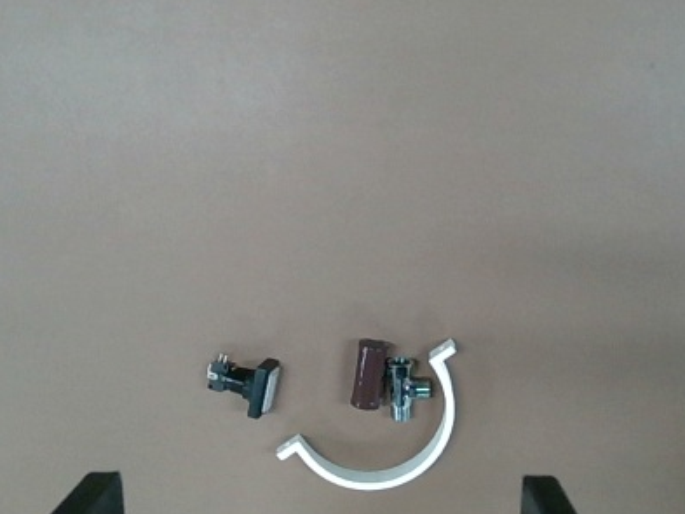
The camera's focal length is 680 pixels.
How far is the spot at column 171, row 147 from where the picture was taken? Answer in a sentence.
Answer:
In camera coordinates, the spot at column 171, row 147 has a depth of 62.3 cm.
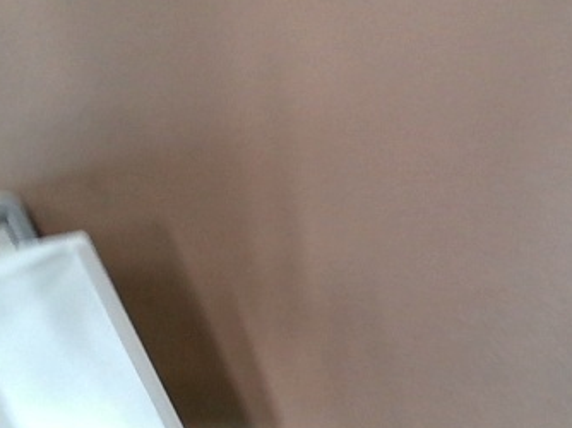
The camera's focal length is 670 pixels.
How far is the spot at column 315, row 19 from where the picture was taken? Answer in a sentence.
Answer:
In camera coordinates, the spot at column 315, row 19 has a depth of 33.3 cm.
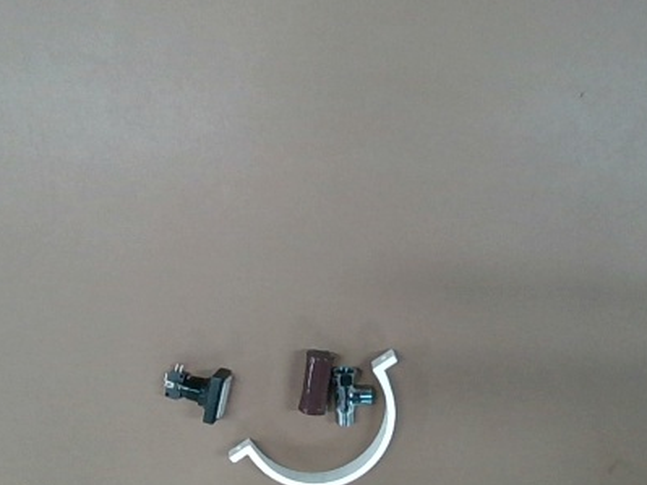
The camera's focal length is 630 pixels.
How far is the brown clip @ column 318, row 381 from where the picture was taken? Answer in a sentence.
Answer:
In camera coordinates, the brown clip @ column 318, row 381 has a depth of 61.6 cm.
